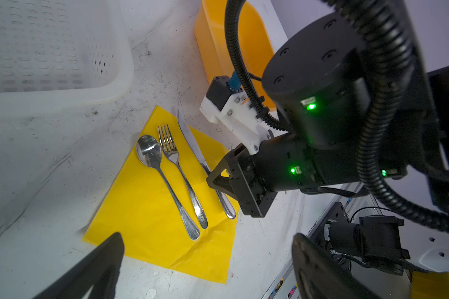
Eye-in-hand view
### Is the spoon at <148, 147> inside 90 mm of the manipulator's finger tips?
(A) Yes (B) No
(B) No

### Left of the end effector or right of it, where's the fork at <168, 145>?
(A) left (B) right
(A) left

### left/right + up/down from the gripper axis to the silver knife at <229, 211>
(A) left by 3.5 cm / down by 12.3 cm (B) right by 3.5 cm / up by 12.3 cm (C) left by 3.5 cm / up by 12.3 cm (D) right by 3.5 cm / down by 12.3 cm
(D) right by 3.5 cm / down by 12.3 cm

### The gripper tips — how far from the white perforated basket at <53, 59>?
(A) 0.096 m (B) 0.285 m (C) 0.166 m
(B) 0.285 m

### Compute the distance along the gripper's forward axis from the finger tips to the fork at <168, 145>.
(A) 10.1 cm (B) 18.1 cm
(B) 18.1 cm

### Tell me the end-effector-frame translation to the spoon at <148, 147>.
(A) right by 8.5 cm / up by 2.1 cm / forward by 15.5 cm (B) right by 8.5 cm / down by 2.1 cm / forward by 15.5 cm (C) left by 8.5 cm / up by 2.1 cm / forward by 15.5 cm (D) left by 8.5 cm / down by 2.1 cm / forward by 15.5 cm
(D) left by 8.5 cm / down by 2.1 cm / forward by 15.5 cm

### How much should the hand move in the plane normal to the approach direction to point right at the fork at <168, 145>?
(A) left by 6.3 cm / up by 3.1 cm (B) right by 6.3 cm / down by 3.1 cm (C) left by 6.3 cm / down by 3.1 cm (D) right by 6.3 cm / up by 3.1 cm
(C) left by 6.3 cm / down by 3.1 cm

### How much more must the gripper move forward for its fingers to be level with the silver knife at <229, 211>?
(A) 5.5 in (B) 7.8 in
(A) 5.5 in

